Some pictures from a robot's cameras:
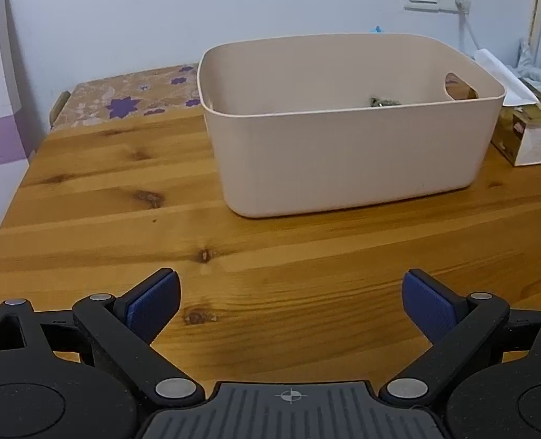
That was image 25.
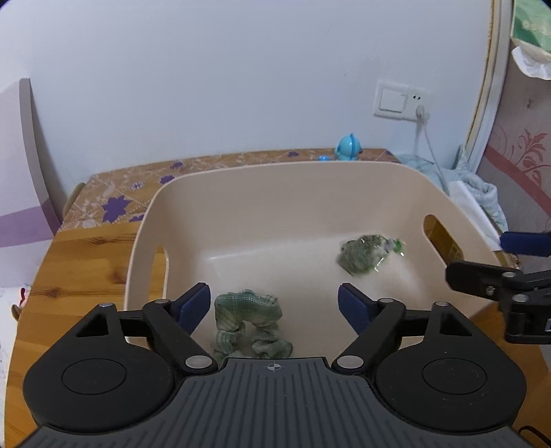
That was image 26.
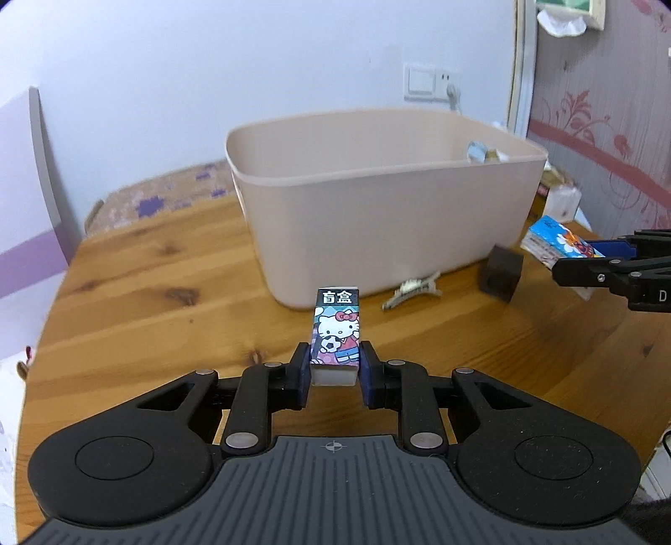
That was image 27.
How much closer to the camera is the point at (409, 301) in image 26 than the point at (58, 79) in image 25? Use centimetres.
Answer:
40.5 cm
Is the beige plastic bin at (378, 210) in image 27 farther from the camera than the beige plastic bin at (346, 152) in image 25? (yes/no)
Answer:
No
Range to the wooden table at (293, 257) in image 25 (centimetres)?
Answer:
Approx. 34.2 cm
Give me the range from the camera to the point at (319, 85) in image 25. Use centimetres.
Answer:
Approx. 47.8 cm
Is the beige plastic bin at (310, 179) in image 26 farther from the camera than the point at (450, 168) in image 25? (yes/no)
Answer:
No
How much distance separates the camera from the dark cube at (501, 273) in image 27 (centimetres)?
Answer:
Approx. 24.4 cm
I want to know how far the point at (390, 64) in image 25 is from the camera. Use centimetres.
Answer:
Approx. 47.0 cm
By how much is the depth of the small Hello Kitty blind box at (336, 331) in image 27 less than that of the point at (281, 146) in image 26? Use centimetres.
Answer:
41.9 cm
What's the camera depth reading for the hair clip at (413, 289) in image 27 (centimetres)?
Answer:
Approx. 25.0 cm
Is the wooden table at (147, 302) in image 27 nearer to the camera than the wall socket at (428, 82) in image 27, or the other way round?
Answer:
The wooden table
